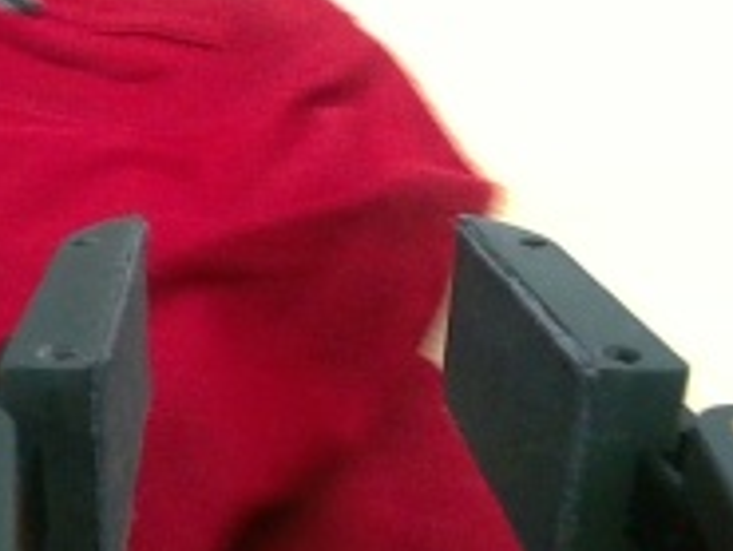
Farther one, the point at x=21, y=251 or the point at x=164, y=73?
A: the point at x=21, y=251
B: the point at x=164, y=73
B
Distance of the point at x=386, y=497 relative to the point at x=402, y=128?
A: 18.8 centimetres
B: 9.4 centimetres
B
how far apart the point at x=457, y=116 and the point at x=200, y=497
A: 18.4 centimetres
B: 13.0 centimetres
B
Which one is more distant from the lens: the point at x=723, y=33 or the point at x=200, y=497?
A: the point at x=200, y=497
B: the point at x=723, y=33
B
How far are the point at x=723, y=33 and the point at x=164, y=73 from each other?
A: 16.4 centimetres
B: 8.3 centimetres
C: 32.2 centimetres
A
